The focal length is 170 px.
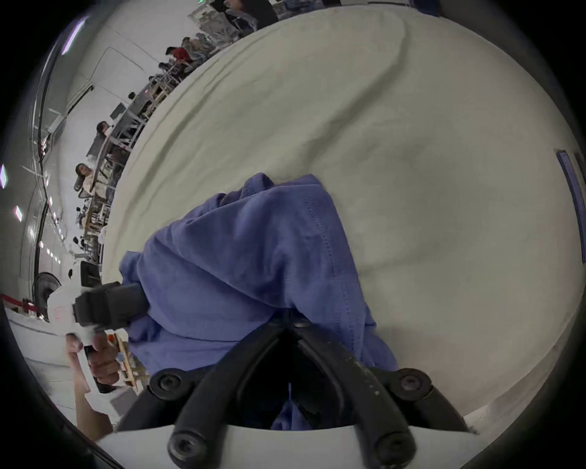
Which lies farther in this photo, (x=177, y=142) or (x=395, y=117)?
(x=177, y=142)

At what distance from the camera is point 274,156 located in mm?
147

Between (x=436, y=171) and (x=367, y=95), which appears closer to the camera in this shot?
(x=436, y=171)

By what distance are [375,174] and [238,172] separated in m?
0.13

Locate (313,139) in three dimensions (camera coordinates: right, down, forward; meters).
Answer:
(0.017, -0.082, 0.134)

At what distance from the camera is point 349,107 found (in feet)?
0.42

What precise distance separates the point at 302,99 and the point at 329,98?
3.2 centimetres

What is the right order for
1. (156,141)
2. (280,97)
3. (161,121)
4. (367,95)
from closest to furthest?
(367,95)
(280,97)
(156,141)
(161,121)

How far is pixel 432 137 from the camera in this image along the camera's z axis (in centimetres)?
9.3

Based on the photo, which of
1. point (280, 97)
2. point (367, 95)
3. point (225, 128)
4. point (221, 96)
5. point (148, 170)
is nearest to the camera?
point (367, 95)

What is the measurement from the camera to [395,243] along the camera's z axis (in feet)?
0.32

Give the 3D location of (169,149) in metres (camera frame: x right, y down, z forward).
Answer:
(-0.263, -0.182, 0.277)

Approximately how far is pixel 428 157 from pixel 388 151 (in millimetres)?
32

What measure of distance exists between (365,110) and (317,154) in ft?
0.21

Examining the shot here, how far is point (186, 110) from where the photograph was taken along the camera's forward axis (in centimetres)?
31.0

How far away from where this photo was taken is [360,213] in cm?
10.7

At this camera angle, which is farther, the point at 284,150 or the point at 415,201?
the point at 284,150

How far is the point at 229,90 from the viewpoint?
0.777 feet

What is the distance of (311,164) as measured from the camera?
13.0 centimetres

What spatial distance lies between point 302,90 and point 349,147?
0.11 meters

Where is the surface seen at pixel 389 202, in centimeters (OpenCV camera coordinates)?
(6.3, -2.1, 10.1)

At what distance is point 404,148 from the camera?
102 millimetres

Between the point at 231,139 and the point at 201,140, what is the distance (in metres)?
0.08
